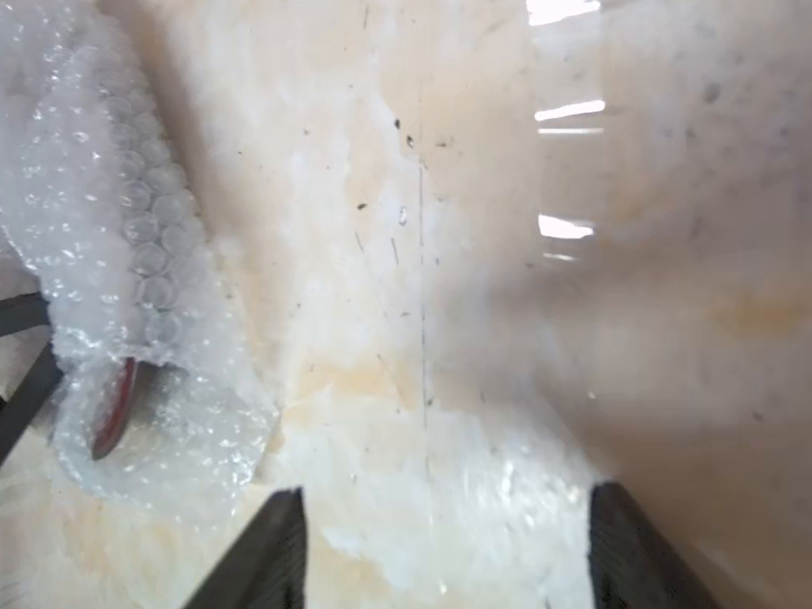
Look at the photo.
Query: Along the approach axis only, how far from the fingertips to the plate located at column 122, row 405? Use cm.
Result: 7.5 cm forward.
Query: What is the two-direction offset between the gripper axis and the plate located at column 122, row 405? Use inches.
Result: It's 4.3 in left and 1.7 in down in the gripper's frame.
